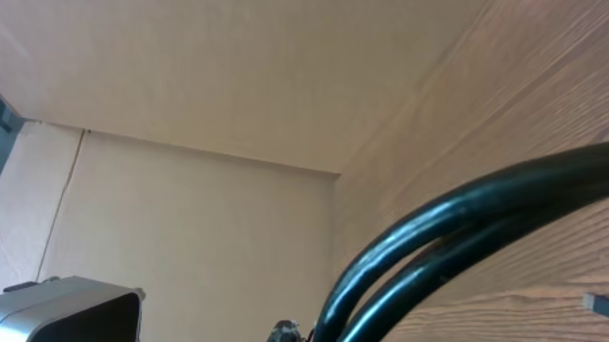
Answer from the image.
Taking 21 centimetres as the threshold, is the spot at column 538, row 129 beyond it from the camera? Answer in JSON.
Answer: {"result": true}
Please tell me whether the spot at column 254, row 11 or the spot at column 388, row 187 is farther from the camera. Answer in JSON.
Answer: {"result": "spot at column 388, row 187"}
Let me know the depth of the spot at column 269, row 223. [cm] Answer in JSON.
Answer: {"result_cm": 114.5}
